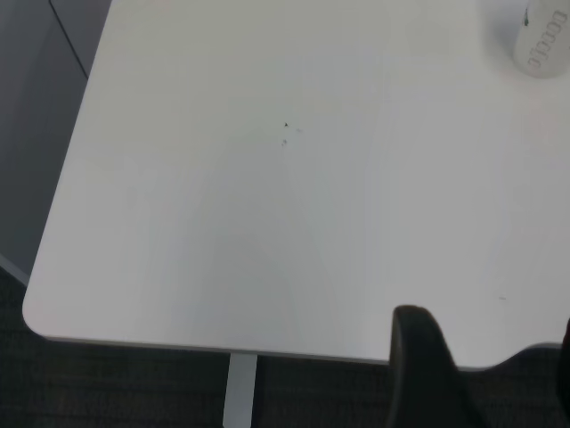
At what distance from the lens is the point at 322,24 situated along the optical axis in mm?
629

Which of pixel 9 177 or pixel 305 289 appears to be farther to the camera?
pixel 9 177

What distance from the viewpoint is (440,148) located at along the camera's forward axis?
55.7cm

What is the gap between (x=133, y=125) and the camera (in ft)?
1.887

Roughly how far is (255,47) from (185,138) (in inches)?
5.46

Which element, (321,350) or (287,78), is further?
(287,78)

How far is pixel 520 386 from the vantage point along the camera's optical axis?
1.176 metres

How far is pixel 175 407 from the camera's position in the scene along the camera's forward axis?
1.192m

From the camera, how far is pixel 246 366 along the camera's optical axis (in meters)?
1.191

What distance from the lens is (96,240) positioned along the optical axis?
520 millimetres

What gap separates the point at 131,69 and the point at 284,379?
0.802 meters

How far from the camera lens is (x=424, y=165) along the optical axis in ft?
1.801

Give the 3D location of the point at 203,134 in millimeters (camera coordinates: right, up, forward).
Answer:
(-91, 90, 569)

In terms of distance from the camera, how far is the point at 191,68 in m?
0.606

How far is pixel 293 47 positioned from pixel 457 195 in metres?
0.247

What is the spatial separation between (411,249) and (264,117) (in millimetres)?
207

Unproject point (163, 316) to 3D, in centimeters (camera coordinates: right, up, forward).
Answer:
(-11.4, -8.6, 48.7)

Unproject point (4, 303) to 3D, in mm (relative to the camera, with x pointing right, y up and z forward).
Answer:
(-678, -197, 1307)

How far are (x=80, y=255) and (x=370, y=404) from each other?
2.748 feet

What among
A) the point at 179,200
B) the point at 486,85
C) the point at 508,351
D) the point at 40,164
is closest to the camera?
the point at 508,351

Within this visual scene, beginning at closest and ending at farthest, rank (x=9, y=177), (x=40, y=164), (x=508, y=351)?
(x=508, y=351) → (x=9, y=177) → (x=40, y=164)

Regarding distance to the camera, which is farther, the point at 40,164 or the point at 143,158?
the point at 40,164

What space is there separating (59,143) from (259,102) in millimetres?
629
